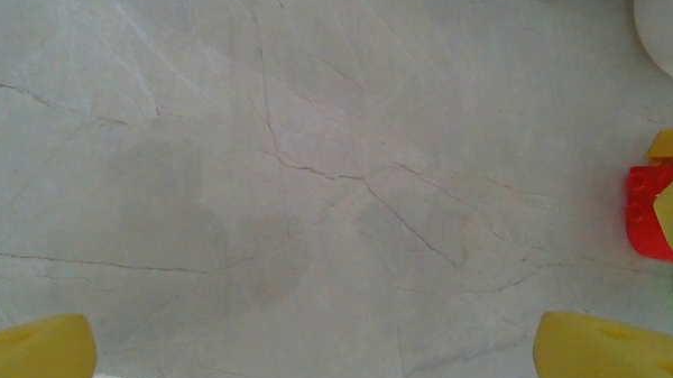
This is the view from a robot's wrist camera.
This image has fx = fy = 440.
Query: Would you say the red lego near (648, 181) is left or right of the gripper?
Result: right
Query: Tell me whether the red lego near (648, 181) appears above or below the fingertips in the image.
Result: above
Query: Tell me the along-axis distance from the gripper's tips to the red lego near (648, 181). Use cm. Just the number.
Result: 12.3
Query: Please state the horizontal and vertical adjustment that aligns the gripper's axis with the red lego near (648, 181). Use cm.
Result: 16.8 to the right; 2.7 down
